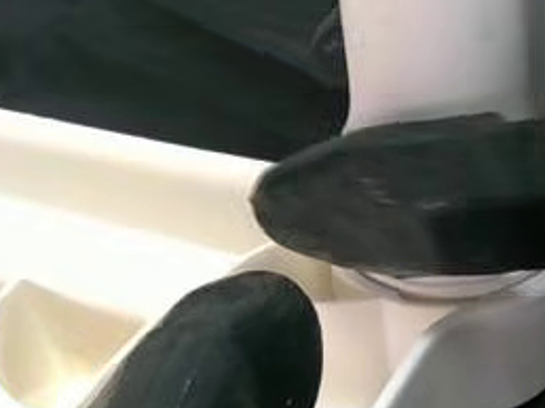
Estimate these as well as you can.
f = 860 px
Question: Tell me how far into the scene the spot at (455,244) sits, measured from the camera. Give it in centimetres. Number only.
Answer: 12.5

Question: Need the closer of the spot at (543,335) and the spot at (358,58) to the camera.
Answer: spot at (358,58)

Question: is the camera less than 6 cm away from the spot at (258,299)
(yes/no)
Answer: No.

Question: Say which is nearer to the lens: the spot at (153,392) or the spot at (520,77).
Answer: spot at (153,392)

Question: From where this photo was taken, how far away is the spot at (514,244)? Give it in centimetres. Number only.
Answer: 12.1

